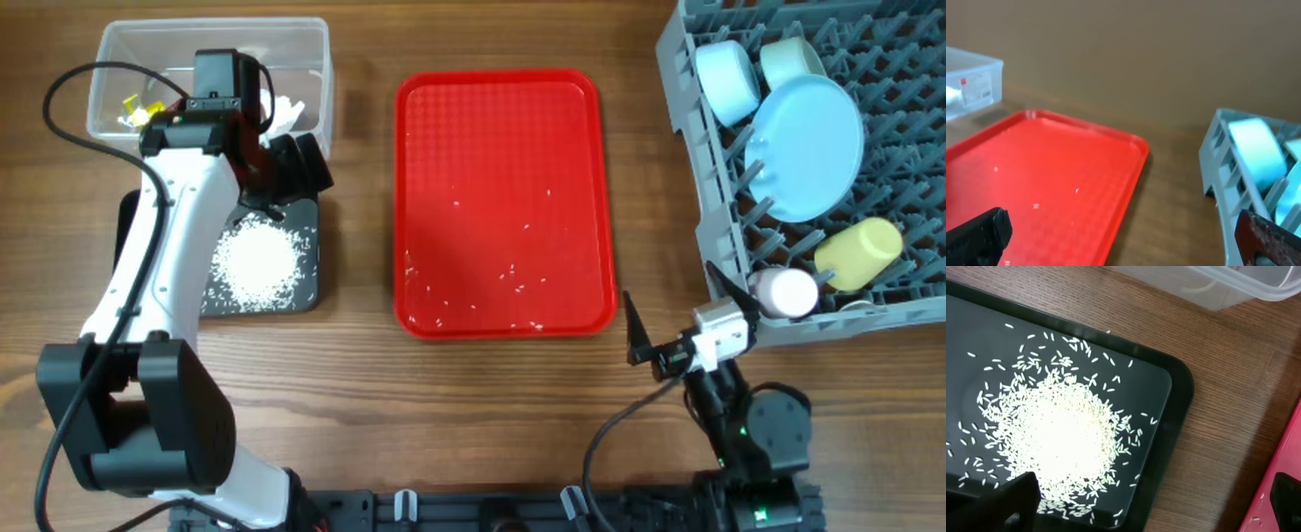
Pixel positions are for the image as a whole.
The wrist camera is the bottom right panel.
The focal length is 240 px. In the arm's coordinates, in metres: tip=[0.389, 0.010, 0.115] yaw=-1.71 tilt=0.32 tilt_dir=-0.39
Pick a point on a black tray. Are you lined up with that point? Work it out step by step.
Black tray: pixel (964, 326)
Spot straight below the gripper: (1144, 417)
Gap right in the picture ~ -0.144 m
Gap up in the picture ~ 0.077 m
Picture right, in the arm's axes = (cos(yaw), sin(yaw)) = (cos(-1.71), sin(-1.71)) = (-0.139, -0.990)
Picture up, in the arm's axes = (-sin(yaw), cos(yaw)) = (0.990, -0.139)
Move = gap right * picture right + gap up * picture up = -0.144 * (-0.139, -0.990) + 0.077 * (0.990, -0.139) = (0.096, 0.132) m
Target = tip + move = (0.389, 0.010) + (0.096, 0.132) = (0.485, 0.142) m
Length of the move = sqrt(0.096**2 + 0.132**2) = 0.163 m
Lined up (within 0.02 m)? 0.163 >= 0.02, so no
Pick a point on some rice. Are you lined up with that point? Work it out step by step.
Rice: pixel (1060, 436)
Spot straight below the gripper: (1144, 417)
Gap right in the picture ~ -0.074 m
Gap up in the picture ~ -0.016 m
Picture right, in the arm's axes = (cos(yaw), sin(yaw)) = (cos(-1.71), sin(-1.71)) = (-0.139, -0.990)
Picture up, in the arm's axes = (-sin(yaw), cos(yaw)) = (0.990, -0.139)
Move = gap right * picture right + gap up * picture up = -0.074 * (-0.139, -0.990) + (-0.016) * (0.990, -0.139) = (-0.006, 0.075) m
Target = tip + move = (0.389, 0.010) + (-0.006, 0.075) = (0.383, 0.085) m
Length of the move = sqrt((-0.006)**2 + 0.075**2) = 0.075 m
Lined up (within 0.02 m)? 0.075 >= 0.02, so no
